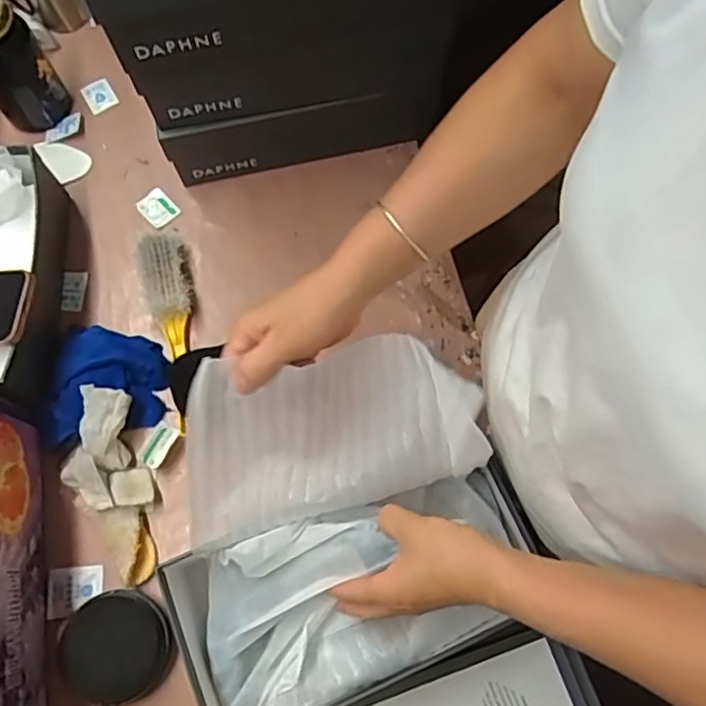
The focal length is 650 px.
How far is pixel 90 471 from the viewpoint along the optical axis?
0.612 m

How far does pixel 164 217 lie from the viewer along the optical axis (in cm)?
74.1

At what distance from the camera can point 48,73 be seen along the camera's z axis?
0.732 meters

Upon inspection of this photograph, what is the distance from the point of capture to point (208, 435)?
501 mm

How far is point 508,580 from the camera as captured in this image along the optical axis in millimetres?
428

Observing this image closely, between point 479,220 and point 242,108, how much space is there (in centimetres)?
31.0

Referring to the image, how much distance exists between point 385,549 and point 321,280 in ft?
0.675

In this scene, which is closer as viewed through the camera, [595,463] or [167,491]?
[595,463]

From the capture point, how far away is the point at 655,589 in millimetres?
396

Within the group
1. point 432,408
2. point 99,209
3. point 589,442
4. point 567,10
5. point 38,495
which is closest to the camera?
point 589,442

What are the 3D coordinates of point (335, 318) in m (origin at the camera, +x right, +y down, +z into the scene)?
(-0.012, -0.024, 0.460)

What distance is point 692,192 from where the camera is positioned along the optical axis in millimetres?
262

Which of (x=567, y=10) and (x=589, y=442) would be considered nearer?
(x=589, y=442)

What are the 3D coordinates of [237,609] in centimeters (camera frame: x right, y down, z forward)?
(-9.7, 21.5, 54.1)

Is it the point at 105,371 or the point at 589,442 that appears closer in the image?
the point at 589,442

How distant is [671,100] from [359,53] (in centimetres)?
40.4

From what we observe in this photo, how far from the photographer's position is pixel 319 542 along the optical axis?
51.0 centimetres

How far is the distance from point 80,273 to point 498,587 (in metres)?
0.549

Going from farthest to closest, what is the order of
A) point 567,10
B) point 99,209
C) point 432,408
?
point 99,209, point 432,408, point 567,10

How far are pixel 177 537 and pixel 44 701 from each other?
0.170m

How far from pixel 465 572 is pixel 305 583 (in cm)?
14.0

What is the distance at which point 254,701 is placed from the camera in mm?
535

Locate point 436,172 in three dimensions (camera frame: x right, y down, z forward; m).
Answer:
(0.059, -0.128, 0.458)
